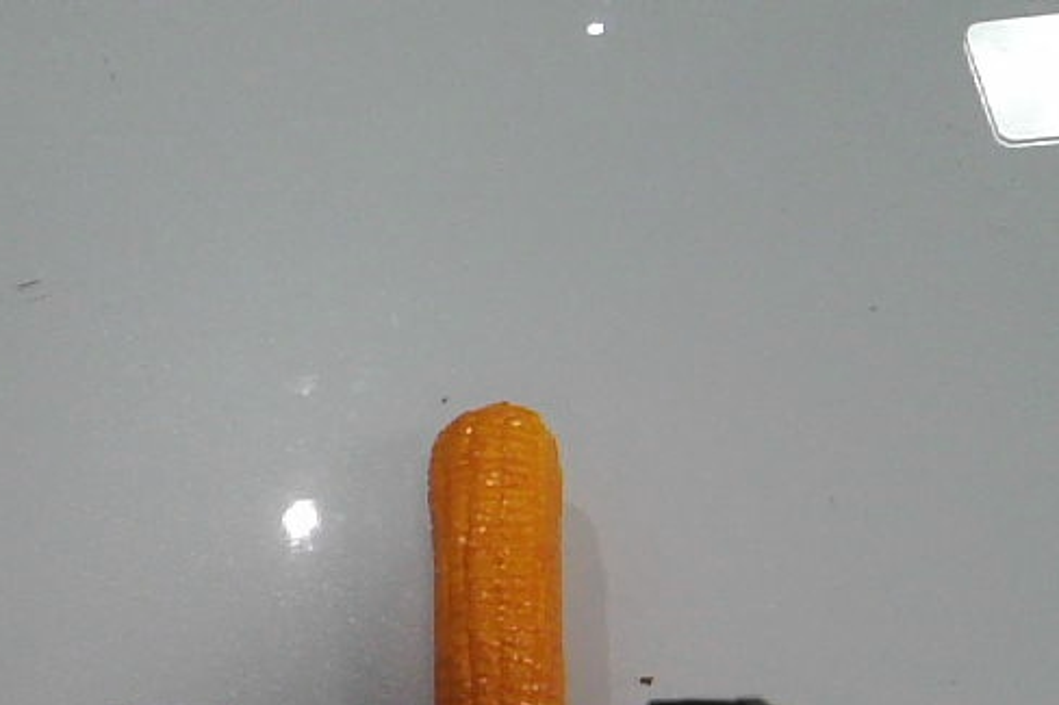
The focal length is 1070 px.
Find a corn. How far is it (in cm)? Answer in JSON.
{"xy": [495, 467], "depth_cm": 33.9}
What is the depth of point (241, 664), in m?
0.368
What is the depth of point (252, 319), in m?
0.446
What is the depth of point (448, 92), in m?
0.497
